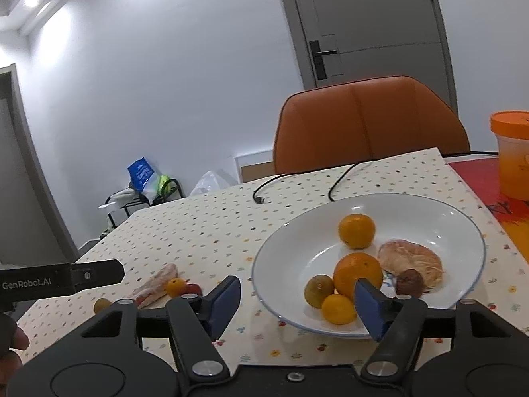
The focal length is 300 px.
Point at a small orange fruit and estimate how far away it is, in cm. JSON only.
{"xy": [357, 229], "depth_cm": 29.7}
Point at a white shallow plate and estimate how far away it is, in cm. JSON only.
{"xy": [306, 247], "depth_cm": 31.6}
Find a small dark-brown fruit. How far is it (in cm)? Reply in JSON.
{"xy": [410, 283], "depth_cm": 21.7}
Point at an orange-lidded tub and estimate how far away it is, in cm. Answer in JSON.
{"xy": [525, 134], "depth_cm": 27.3}
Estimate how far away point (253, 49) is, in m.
1.56
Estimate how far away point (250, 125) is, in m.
1.77
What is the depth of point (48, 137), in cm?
199.1
